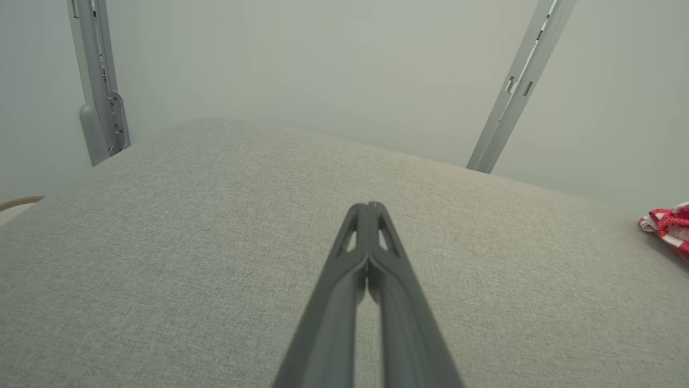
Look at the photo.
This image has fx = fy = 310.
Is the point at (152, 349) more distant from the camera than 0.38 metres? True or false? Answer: False.
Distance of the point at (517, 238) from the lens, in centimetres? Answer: ~34.3 centimetres.
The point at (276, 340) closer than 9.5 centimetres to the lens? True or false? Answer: False.
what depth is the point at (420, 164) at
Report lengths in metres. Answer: ~0.480 metres.
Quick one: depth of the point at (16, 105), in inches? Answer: ~20.5 inches.
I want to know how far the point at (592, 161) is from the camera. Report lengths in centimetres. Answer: ~77.5 centimetres.
